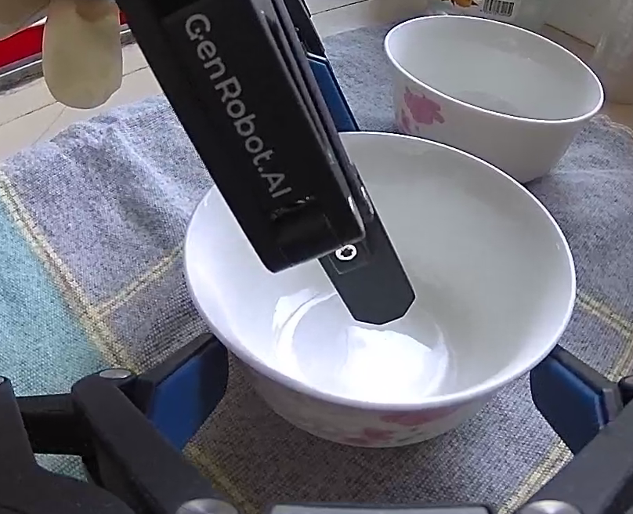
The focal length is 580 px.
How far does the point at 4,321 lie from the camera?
19.3cm

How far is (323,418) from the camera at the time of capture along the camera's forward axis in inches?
4.71

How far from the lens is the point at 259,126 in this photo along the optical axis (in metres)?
0.094

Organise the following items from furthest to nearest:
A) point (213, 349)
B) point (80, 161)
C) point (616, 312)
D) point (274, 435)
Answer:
point (80, 161)
point (616, 312)
point (274, 435)
point (213, 349)

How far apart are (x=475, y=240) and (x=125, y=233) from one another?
0.139m

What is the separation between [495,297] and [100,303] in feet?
0.447

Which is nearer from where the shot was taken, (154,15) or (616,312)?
(154,15)

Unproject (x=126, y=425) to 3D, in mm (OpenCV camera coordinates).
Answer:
(-28, 25, 80)

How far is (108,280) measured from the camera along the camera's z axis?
0.211 meters

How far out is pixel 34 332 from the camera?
19.1 centimetres

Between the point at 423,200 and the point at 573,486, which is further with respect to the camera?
the point at 423,200

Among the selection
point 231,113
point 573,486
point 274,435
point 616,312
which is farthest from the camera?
point 616,312

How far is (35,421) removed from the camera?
0.087m

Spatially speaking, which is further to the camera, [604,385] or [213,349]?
[213,349]

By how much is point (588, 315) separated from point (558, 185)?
0.256 ft

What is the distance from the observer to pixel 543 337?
0.125 m

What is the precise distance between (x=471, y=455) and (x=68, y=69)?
6.29 inches

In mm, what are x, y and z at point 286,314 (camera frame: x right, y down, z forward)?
(-9, 17, 169)

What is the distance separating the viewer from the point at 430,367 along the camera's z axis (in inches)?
6.60

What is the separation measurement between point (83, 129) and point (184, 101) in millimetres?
207

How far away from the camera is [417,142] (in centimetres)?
17.6

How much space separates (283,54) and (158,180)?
0.163m

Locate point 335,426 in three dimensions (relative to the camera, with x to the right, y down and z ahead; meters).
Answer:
(0.004, 0.037, 0.123)
